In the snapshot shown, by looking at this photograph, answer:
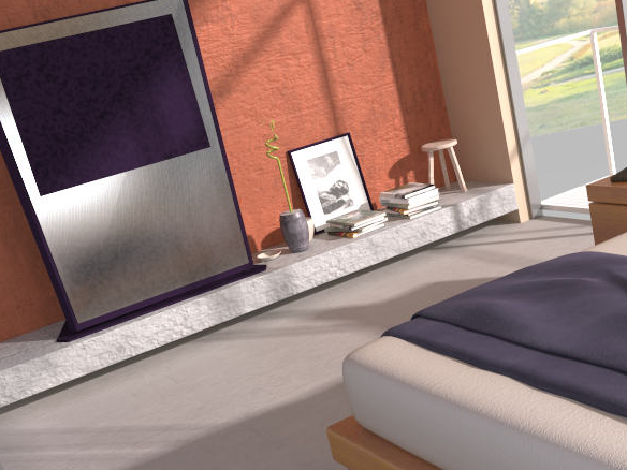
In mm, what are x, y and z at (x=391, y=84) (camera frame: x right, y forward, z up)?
(518, 6379, 997)

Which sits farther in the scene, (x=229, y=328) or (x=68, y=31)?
(x=229, y=328)

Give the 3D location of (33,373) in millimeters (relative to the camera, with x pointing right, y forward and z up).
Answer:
(-1418, 4850, -707)

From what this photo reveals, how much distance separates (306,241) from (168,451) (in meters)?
2.01

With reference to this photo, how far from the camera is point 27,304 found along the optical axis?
5379 mm

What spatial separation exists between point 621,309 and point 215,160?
10.1 ft

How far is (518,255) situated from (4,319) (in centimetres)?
294

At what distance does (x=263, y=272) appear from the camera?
18.0 feet

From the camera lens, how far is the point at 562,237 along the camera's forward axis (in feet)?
18.8

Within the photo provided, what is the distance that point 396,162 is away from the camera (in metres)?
6.45

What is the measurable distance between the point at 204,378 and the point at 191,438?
2.36 ft

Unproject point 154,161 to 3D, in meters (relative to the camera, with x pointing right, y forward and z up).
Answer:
(-0.86, 5.19, 0.39)

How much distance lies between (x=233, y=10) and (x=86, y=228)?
167cm

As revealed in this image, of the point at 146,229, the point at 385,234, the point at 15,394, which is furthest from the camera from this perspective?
the point at 385,234

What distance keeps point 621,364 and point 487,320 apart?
568 mm

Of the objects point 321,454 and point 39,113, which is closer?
point 321,454

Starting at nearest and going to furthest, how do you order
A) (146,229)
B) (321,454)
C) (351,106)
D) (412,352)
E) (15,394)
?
(412,352) → (321,454) → (15,394) → (146,229) → (351,106)

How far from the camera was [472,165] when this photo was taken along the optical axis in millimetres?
6540

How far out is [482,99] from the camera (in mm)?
6233

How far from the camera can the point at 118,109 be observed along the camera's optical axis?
5100mm

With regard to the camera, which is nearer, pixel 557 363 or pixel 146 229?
pixel 557 363

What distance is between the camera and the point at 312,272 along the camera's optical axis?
5558 mm

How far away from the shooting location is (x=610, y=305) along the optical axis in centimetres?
277
